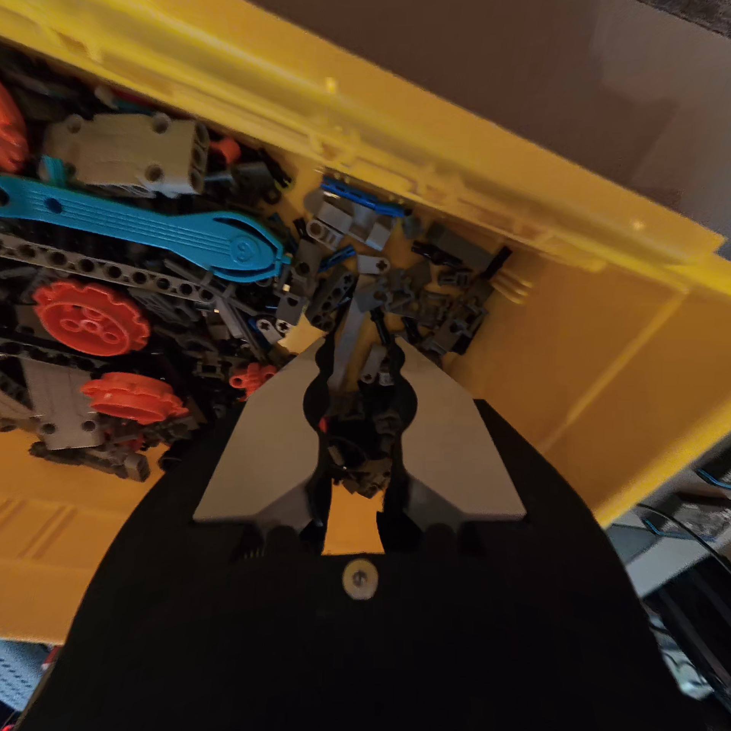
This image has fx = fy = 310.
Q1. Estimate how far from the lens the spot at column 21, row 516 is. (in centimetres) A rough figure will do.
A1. Approximately 15 centimetres

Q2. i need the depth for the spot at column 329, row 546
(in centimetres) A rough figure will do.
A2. Approximately 19 centimetres

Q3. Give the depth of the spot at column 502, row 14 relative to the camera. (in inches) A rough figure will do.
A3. Approximately 4 inches

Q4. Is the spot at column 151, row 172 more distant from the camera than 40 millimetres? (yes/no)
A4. Yes

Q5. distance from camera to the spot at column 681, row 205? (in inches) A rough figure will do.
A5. Approximately 5 inches

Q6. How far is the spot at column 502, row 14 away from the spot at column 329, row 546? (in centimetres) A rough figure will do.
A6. Approximately 26 centimetres

